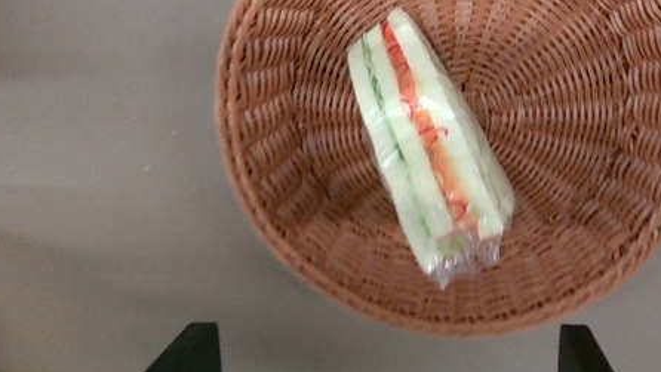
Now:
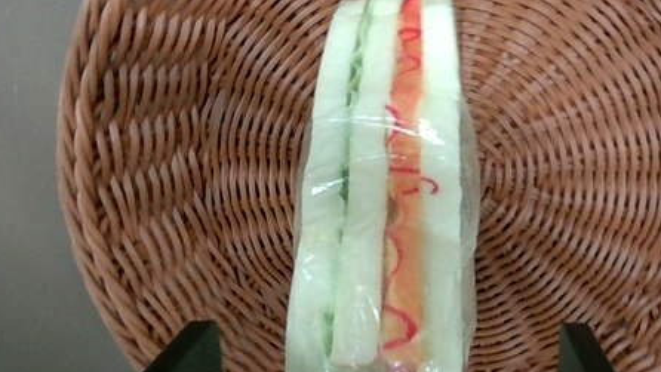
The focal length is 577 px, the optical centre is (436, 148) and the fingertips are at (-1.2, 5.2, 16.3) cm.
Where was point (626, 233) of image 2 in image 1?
[588, 136]
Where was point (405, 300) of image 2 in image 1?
[456, 194]
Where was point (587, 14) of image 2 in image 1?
out of view
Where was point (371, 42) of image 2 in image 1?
[376, 65]
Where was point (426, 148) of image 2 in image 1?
[432, 113]
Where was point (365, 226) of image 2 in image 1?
[419, 168]
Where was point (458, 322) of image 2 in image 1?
[487, 194]
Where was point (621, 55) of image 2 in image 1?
[567, 15]
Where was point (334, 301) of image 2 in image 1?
[421, 212]
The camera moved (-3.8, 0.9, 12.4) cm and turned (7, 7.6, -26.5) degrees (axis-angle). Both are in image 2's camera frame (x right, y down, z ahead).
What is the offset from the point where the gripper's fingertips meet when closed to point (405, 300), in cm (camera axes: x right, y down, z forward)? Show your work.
Match in image 1: (456, 194)
Lens distortion: small
With the camera's turn undone = (456, 194) rotated by (-7, -7.6, 26.5) degrees = (342, 251)
Shift in x = 342 - 405 = -63 px
Pixels from centre = 342 - 436 = -94 px
Depth = (focal length * move right - pixels from centre * move ahead) / shift = (577 * (-3.8) - (-94) * 12.4) / (-63) = (-2192.6 - (-1165.6)) / (-63) = -1027 / (-63) = 16.3 cm
Right of the camera = (x - centre x) * depth / focal length = (405 - 436) * 16.3 / 577 = -0.9 cm
Down from the camera = (y - centre y) * depth / focal length = (300 - 148) * 16.3 / 577 = 4.3 cm
From the fingertips = (right, down, depth) - fingertips = (-0.9, 4.3, 16.3) - (-1.2, 5.2, 16.3) = (0.3, -0.9, 0.0) cm
Would closing now pinch that exact spot? yes
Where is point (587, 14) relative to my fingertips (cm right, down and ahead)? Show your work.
Match in image 1: out of view, so can't triangulate
Depth ≈ 23.8 cm
Right of the camera = (x - centre x) * depth / focal length = (587 - 436) * 23.8 / 577 = 6.2 cm
Down from the camera = (y - centre y) * depth / focal length = (14 - 148) * 23.8 / 577 = -5.5 cm
From the fingertips = (right, down, depth) - fingertips = (6.2, -5.5, 23.8) - (-1.2, 5.2, 16.3) = (7.4, -10.7, 7.5) cm
Would closing now pinch that exact spot? no
